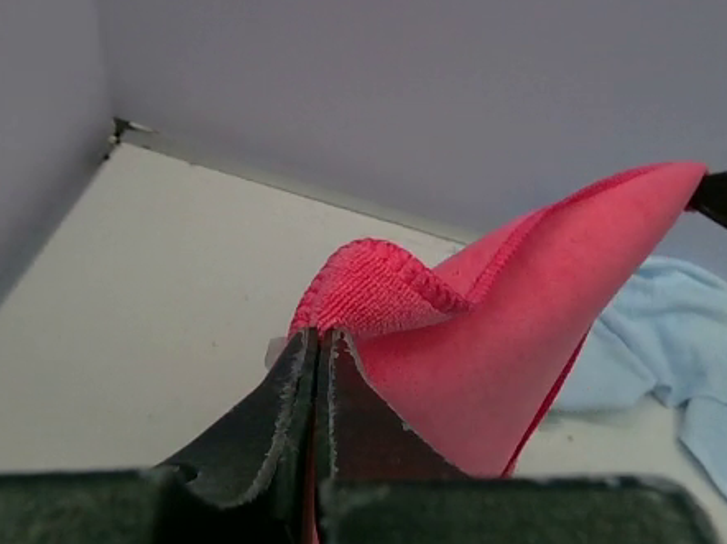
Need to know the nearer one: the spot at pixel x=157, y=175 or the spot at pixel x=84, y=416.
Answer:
the spot at pixel x=84, y=416
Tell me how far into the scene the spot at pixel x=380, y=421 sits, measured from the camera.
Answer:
3.7 inches
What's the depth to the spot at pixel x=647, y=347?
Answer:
27.8 inches
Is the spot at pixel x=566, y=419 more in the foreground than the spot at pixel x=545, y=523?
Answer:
no
